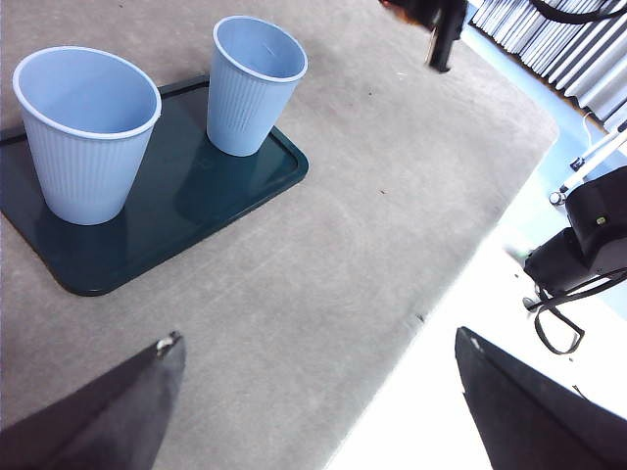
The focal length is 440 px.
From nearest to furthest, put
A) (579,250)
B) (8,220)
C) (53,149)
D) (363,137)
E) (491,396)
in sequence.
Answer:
(491,396), (53,149), (8,220), (579,250), (363,137)

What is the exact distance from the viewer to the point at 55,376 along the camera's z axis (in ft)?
0.920

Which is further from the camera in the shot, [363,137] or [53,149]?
[363,137]

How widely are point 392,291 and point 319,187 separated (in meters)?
0.135

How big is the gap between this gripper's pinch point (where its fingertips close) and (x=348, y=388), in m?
0.254

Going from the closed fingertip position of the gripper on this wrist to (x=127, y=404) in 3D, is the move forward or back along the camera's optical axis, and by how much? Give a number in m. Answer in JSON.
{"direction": "back", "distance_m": 0.031}

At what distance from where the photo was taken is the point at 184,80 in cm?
47.6

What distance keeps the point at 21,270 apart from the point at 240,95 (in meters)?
0.212

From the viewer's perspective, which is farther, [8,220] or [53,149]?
[8,220]

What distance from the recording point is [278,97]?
1.275ft

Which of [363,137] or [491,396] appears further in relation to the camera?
[363,137]

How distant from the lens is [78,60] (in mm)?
296

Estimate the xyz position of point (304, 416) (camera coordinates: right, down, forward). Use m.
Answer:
(-0.013, 0.135, 0.331)

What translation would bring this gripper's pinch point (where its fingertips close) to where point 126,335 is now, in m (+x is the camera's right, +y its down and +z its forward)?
(-0.136, 0.040, 0.189)

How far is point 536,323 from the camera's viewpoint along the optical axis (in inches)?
19.57

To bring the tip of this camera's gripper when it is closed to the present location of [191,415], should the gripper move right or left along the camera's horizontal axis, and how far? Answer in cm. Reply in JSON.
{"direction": "left", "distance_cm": 8.8}

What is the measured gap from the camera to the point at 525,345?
47.1 cm

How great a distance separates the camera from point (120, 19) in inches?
19.46

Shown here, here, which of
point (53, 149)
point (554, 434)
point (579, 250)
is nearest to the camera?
point (554, 434)

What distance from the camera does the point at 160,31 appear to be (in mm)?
511

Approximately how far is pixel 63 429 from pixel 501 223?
1.895ft

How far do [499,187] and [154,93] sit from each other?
0.492 meters

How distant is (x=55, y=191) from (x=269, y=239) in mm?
174

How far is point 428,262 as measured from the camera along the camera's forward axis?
1.583ft

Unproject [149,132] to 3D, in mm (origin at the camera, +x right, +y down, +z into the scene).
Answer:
(-111, -67, 289)

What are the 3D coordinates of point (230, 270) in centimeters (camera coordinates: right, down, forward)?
(-7.6, 3.0, 37.6)

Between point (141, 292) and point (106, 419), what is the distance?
0.870ft
